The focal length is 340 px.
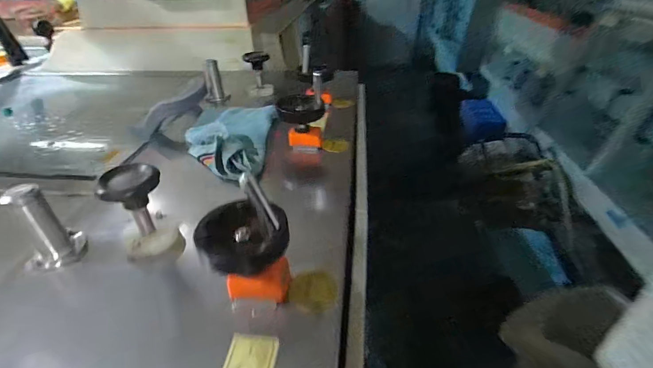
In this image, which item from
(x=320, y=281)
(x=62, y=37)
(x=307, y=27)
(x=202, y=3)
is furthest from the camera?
(x=307, y=27)

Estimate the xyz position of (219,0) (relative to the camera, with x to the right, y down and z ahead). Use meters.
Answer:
(-0.350, -0.596, 1.109)

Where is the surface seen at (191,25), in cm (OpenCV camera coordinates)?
(-46.0, -53.9, 116.2)

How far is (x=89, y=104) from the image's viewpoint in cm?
105.6

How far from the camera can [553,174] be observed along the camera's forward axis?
1.635 metres

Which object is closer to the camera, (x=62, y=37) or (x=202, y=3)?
(x=202, y=3)

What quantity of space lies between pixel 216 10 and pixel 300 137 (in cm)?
71.5

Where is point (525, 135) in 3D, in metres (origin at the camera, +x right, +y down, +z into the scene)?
(1.167, -0.288, 2.001)

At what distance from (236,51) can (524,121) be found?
1.760 meters

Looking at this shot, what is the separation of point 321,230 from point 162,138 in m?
0.440

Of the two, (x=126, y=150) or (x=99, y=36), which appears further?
(x=99, y=36)

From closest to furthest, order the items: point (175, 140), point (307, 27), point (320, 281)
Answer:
1. point (320, 281)
2. point (175, 140)
3. point (307, 27)

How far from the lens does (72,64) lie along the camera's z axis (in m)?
1.250

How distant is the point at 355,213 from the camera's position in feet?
1.885

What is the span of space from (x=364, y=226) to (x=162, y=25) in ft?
3.530

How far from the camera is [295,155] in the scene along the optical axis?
708 millimetres

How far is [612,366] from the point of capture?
0.611 m

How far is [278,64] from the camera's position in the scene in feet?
4.199

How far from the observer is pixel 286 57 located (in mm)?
1301

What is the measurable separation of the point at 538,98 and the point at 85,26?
2151mm

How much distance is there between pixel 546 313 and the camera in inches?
40.38

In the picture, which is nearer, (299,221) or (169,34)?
(299,221)

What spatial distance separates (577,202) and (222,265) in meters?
1.700
